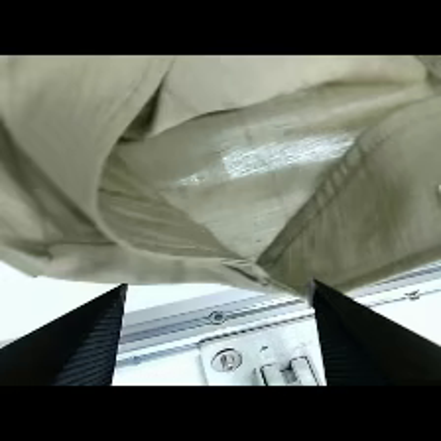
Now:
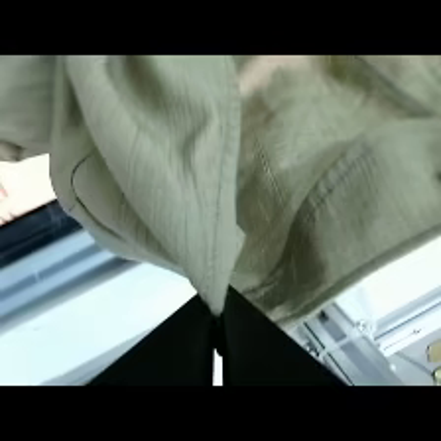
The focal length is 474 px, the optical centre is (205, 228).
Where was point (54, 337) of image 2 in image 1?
out of view
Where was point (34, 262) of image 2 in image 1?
out of view
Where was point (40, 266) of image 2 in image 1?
out of view
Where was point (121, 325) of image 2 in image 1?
[18, 315]
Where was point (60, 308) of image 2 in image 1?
out of view
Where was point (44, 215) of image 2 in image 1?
out of view
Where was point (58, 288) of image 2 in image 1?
out of view
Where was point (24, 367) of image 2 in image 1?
out of view
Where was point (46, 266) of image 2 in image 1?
out of view
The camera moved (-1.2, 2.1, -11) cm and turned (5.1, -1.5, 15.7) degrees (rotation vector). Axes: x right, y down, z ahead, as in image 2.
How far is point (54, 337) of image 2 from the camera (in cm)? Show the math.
Match in image 1: out of view, so can't triangulate
Depth ≈ 36.3 cm
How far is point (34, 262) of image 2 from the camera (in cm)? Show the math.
Match in image 1: out of view, so can't triangulate
Depth ≈ 33.6 cm
